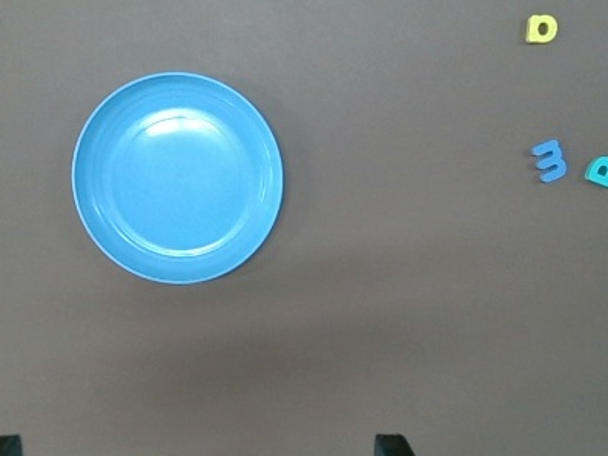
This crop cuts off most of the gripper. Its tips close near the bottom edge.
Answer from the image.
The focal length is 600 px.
Query: Does the blue plate at x=177, y=177 lie on the left-hand or right-hand side of the gripper?
Result: left
Query: how much further forward from the gripper tips to the blue plate at x=177, y=177
(in mm) No need to be exact.
Result: 416
Query: Quick one: in the hand's frame, is the blue plate at x=177, y=177 up or down from the tool line, and how far, in mm? No need to be exact. Count down as positive.
Result: -70
